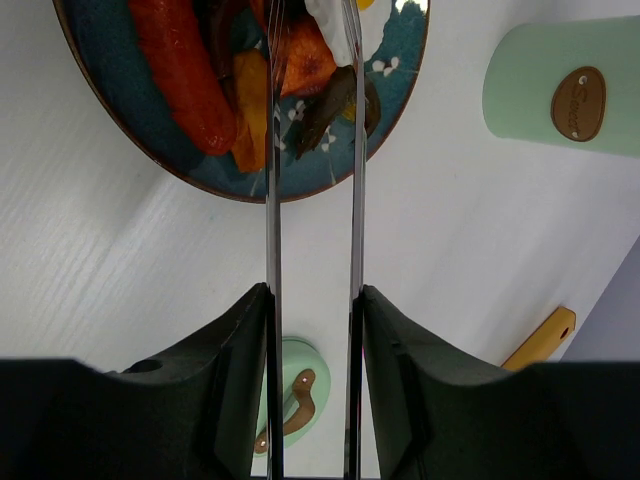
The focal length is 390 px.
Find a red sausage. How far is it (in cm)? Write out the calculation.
Location: (172, 45)
Edge pixels: (156, 84), (209, 64)
Size in the image = √((209 - 156)² + (84 - 64)²) = 57 px
Physical size ≈ 2.7 cm
Depth = focal length × physical size / size in the image = 390 × 2.7 / 57 = 18.5 cm
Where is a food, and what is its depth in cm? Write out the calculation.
Location: (250, 65)
Edge pixels: (249, 171), (250, 50)
Size in the image = √((250 - 249)² + (171 - 50)²) = 121 px
Physical size ≈ 6.6 cm
Depth = focal length × physical size / size in the image = 390 × 6.6 / 121 = 21.3 cm
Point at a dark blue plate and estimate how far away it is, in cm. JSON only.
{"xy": [98, 29], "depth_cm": 16.9}
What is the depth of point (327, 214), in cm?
30.9
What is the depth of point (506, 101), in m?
0.35
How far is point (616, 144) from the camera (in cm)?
29.6
